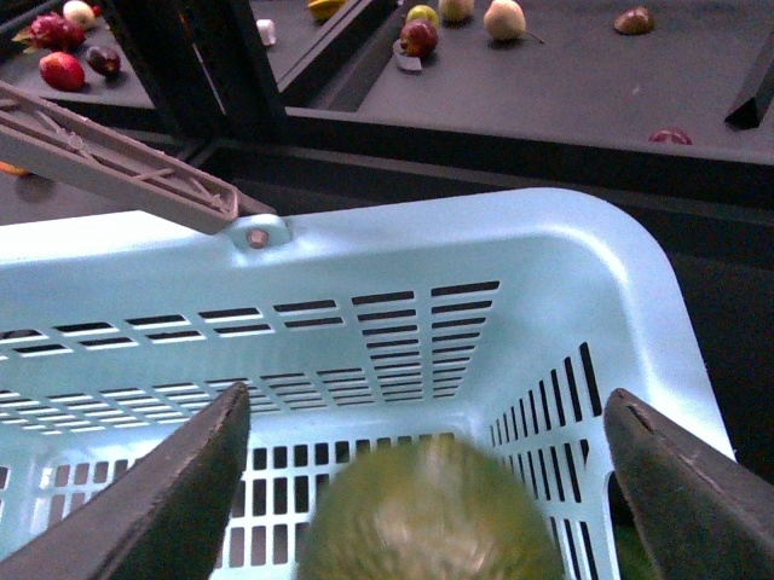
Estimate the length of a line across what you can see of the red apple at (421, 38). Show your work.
Actual span: about 8.0 cm
Endpoints: (400, 38), (437, 38)
Span in pixels = 437 - 400 = 37 px
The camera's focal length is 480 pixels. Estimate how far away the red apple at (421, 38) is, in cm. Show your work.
Depth = focal length * actual span / span in pixels = 480 * 8.0 / 37 = 103.8 cm
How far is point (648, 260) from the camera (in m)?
0.154
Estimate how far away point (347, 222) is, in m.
0.158
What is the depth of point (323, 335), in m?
0.205
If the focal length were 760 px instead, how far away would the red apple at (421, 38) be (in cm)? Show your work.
Depth = focal length * actual span / span in pixels = 760 * 8.0 / 37 = 164.3 cm
